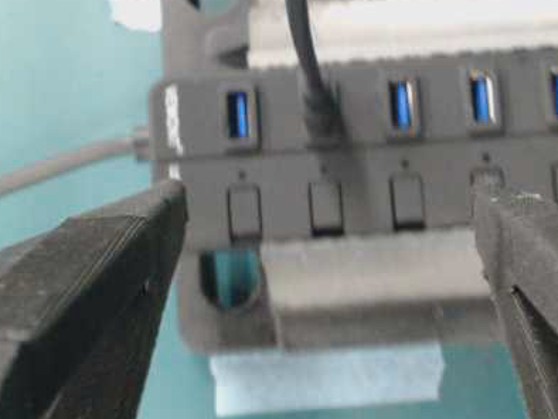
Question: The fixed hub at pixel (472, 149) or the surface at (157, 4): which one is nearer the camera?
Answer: The fixed hub at pixel (472, 149)

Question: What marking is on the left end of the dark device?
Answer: White lettering

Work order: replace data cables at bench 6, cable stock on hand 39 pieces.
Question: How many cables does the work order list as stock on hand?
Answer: The work order lists 39 pieces on hand.

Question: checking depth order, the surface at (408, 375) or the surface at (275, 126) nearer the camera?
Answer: The surface at (275, 126)

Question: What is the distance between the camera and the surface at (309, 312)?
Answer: About 0.231 m

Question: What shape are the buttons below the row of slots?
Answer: Rectangular

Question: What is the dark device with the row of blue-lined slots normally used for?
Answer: Connecting several USB devices

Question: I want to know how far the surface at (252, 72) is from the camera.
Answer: About 0.236 m

